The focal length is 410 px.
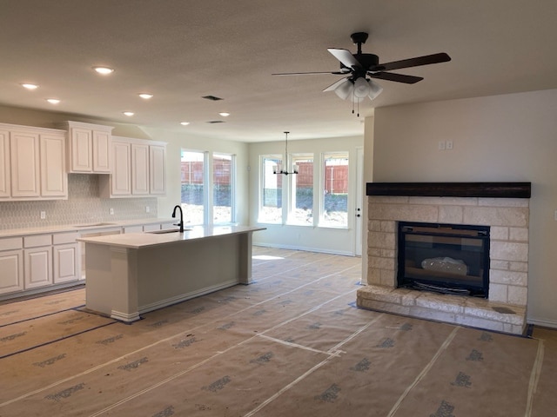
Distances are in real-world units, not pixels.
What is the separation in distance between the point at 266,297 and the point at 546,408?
10.8 feet

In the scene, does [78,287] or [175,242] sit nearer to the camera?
[175,242]

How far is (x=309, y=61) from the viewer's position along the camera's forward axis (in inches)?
133

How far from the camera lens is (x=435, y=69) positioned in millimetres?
3576

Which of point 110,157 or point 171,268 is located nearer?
point 171,268

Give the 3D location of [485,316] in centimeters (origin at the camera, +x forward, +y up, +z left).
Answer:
(421, -112, -214)

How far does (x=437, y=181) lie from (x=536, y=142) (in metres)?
1.08

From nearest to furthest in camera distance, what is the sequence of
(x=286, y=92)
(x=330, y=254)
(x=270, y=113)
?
(x=286, y=92)
(x=270, y=113)
(x=330, y=254)

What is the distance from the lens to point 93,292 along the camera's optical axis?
15.5 ft

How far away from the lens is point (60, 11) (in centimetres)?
243

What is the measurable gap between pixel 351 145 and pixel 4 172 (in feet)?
19.8

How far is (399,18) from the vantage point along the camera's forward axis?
8.21 ft

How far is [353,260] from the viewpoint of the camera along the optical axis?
26.5ft

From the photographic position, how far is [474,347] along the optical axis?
378 cm

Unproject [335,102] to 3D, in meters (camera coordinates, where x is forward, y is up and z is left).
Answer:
(5.01, 1.32, -0.70)

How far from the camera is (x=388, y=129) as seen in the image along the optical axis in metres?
5.24

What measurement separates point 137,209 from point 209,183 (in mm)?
1975

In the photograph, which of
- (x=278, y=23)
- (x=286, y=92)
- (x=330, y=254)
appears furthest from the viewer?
(x=330, y=254)

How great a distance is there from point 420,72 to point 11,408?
4102 millimetres

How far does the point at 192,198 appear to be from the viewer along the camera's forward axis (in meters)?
8.61

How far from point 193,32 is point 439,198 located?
3372mm

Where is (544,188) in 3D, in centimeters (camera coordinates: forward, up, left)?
(436, 22, -285)

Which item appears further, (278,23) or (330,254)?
(330,254)
